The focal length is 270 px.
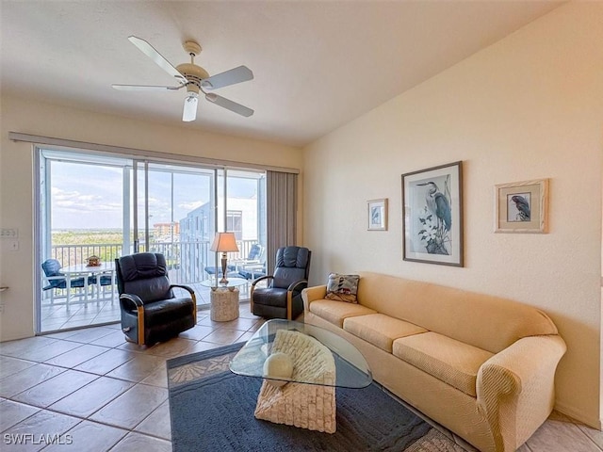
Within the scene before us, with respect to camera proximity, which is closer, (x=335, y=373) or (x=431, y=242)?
(x=335, y=373)

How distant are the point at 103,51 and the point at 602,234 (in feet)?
13.4

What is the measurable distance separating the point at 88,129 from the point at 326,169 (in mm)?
3438

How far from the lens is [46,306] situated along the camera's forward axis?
4520 millimetres

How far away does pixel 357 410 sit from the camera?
201cm

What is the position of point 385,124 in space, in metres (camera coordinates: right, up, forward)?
(1.06, 1.28, 3.38)

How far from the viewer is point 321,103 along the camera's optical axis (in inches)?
132

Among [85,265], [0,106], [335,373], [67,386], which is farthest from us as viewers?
[85,265]

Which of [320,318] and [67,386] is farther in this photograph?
[320,318]

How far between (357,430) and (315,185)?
3.76 meters

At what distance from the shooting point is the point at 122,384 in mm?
2305

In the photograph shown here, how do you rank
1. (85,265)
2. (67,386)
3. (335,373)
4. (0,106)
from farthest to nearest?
1. (85,265)
2. (0,106)
3. (67,386)
4. (335,373)

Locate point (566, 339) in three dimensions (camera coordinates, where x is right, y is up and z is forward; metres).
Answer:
(1.87, -0.80, 1.89)

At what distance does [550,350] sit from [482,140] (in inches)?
66.5

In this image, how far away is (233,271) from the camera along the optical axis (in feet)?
17.4

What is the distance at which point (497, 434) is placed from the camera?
1.50m

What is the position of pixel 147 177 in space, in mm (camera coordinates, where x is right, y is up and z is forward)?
(-2316, 730, 4043)

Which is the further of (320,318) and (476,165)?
(320,318)

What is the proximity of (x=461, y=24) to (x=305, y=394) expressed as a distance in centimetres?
294

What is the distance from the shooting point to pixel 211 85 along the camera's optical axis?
86.6 inches

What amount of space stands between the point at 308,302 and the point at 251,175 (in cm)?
276

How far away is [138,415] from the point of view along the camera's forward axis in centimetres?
193

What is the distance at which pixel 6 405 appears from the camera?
2021 millimetres
